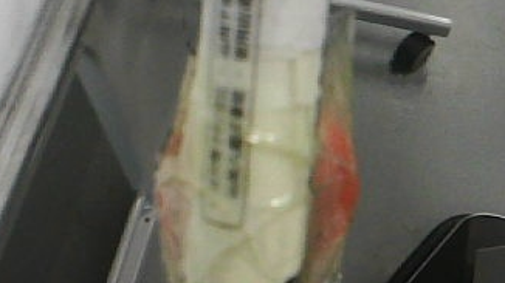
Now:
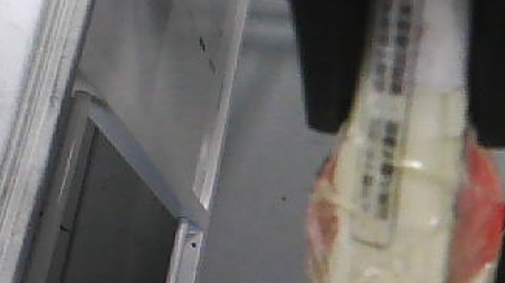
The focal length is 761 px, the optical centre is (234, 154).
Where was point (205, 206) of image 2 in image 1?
hidden
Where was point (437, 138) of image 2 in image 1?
moved
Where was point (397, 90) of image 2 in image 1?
moved
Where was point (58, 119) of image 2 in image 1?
[70, 48]
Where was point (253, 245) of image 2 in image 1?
hidden
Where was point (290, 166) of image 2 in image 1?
hidden
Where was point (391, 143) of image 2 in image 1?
moved
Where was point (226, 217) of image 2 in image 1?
hidden
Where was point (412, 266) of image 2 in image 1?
moved
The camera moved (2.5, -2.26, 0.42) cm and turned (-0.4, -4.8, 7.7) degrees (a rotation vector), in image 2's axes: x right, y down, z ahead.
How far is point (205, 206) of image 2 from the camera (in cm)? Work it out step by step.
In image 1: hidden, so can't triangulate
Estimated depth ≈ 70.5 cm
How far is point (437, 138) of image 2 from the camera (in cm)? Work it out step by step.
In image 1: it moved, so can't triangulate
Estimated depth ≈ 9.5 cm
